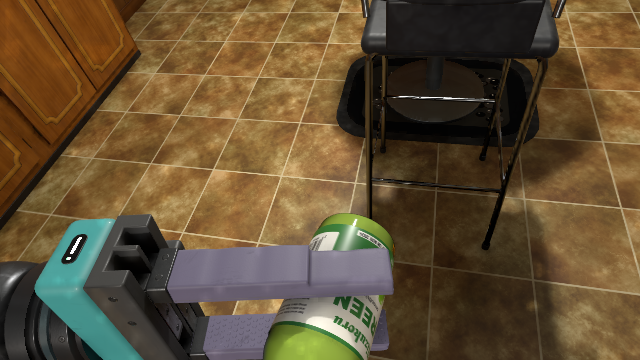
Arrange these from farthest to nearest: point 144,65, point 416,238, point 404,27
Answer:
point 144,65 > point 416,238 > point 404,27

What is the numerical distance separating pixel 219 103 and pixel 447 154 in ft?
3.678

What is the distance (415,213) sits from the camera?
1.491 meters

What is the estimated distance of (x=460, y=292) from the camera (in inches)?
50.67

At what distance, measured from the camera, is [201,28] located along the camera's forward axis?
99.18 inches

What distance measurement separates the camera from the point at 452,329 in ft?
4.001

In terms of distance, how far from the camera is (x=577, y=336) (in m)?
1.166

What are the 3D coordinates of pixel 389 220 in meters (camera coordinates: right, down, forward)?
(0.253, 0.147, 1.485)

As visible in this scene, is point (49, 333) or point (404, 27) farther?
point (404, 27)

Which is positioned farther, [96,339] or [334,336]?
[96,339]

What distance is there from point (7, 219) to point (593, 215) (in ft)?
7.430

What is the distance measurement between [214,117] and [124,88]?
63.4 centimetres

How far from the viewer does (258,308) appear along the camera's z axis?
133.4 cm

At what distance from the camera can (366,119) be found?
1046 mm

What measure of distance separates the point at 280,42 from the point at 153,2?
45.25 inches

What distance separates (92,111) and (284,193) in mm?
1198

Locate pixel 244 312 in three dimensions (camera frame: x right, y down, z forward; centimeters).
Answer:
(-24.6, 43.2, 133.1)

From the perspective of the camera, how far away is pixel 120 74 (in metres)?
2.261

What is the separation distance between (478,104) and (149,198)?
1459 mm

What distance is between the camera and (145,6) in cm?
279.9

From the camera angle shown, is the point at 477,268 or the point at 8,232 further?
the point at 8,232

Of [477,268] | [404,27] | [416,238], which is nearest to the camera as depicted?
[404,27]

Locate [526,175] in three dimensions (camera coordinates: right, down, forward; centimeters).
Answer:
(77.8, -1.7, 153.7)
